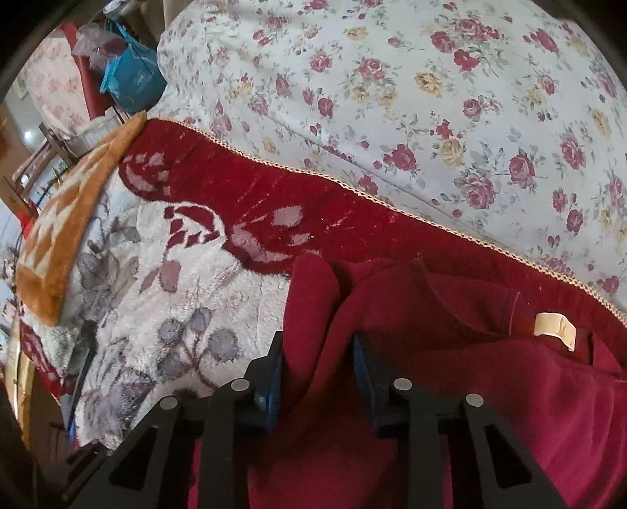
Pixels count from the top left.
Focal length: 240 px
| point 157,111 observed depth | 36.0 centimetres |
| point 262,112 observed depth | 24.0 centimetres |
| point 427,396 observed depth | 6.9 centimetres |
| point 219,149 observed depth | 29.0 centimetres |
